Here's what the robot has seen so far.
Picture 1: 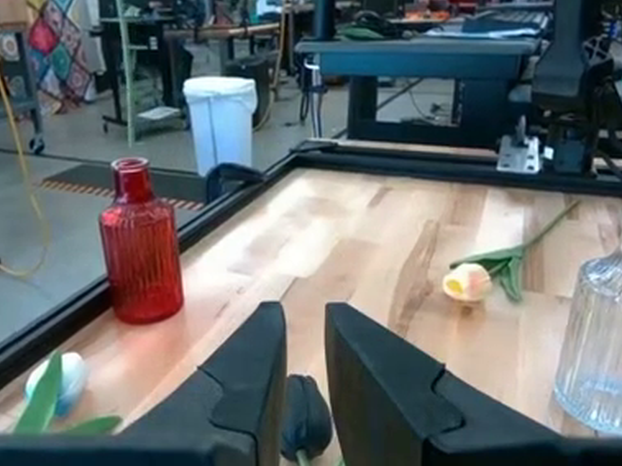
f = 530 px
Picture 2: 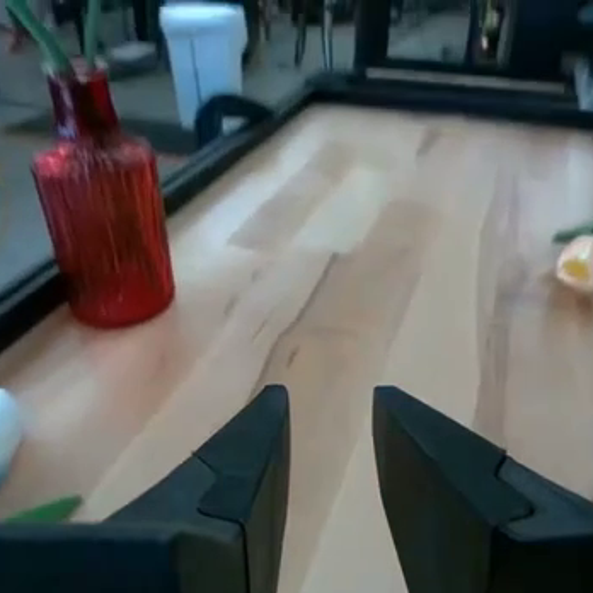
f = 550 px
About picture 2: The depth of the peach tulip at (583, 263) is 29.6 cm.
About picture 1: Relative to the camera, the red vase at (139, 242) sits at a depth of 40.4 cm.
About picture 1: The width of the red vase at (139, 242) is 5.9 cm.
